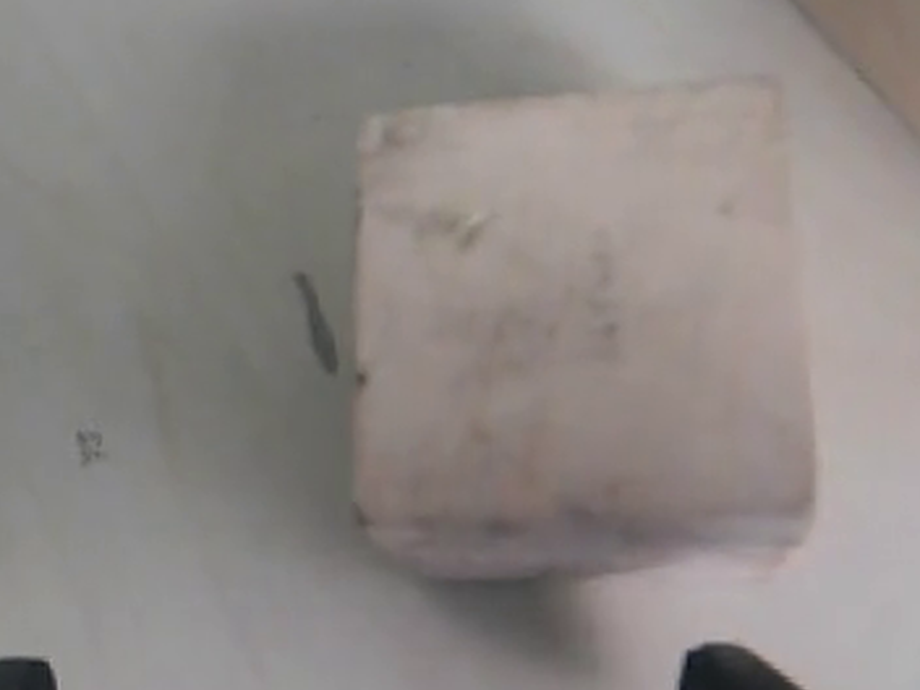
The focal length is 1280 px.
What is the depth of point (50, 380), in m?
0.16
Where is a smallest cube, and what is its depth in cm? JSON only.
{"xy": [584, 359], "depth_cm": 11.1}
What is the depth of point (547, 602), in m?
0.14
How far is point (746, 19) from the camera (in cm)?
15.9
